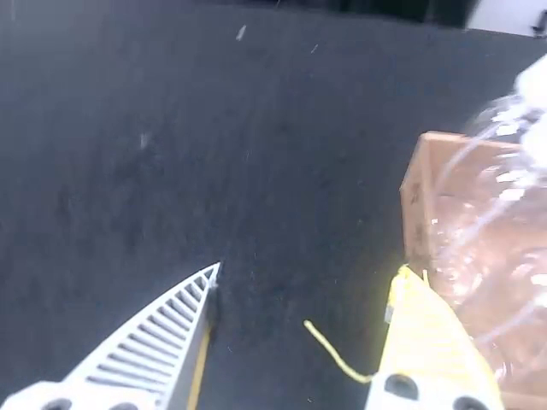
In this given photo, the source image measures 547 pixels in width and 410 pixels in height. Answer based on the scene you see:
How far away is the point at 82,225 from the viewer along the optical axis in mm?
281

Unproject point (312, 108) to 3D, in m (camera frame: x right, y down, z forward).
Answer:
(0.045, -0.082, 0.349)

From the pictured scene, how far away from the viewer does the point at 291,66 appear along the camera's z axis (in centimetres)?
38.5

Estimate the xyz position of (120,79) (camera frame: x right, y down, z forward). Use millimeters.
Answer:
(-138, -116, 378)

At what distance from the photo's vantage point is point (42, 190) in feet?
0.987

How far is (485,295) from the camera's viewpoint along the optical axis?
23.9cm

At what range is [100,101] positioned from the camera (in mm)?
360

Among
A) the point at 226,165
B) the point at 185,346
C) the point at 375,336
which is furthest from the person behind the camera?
the point at 226,165

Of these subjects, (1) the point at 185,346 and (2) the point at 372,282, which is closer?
(1) the point at 185,346

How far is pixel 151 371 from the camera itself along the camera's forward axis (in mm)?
80

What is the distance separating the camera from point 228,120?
13.55 inches

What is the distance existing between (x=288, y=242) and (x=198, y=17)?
30.2cm

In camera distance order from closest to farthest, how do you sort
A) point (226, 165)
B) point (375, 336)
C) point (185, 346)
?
point (185, 346) < point (375, 336) < point (226, 165)

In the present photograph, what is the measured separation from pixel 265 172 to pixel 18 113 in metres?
0.231

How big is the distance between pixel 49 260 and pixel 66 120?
140 mm

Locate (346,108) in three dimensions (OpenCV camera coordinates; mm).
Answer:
(75, -81, 348)

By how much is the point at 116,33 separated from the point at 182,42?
7.5 cm

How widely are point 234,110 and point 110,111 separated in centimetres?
11.2

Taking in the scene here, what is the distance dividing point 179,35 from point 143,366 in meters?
0.405

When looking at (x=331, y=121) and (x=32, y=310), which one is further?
(x=331, y=121)

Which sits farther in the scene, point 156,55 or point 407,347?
point 156,55

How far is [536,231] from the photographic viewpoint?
10.40 inches

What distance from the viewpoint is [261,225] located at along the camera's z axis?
0.281 m
